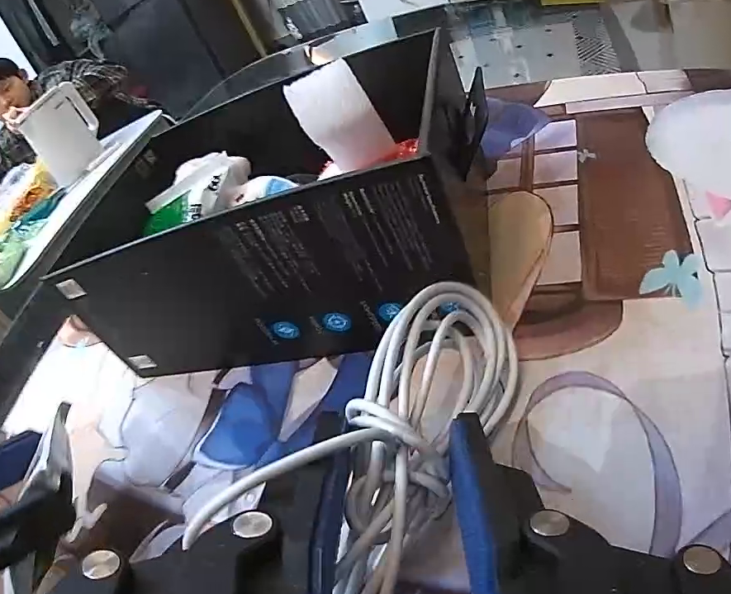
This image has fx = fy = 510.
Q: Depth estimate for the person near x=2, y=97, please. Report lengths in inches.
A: 47.7 in
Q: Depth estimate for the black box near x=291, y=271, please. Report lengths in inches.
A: 6.6 in
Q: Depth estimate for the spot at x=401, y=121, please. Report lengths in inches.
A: 9.0 in
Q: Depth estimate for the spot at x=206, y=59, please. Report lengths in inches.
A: 83.4 in
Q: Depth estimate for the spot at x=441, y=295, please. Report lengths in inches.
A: 6.0 in
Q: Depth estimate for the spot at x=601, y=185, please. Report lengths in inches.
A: 8.1 in
